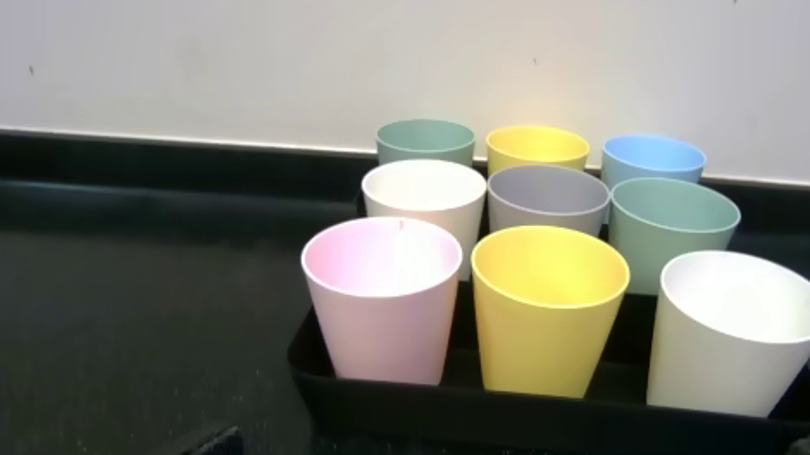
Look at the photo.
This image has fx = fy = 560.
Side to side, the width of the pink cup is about 6.5 centimeters.
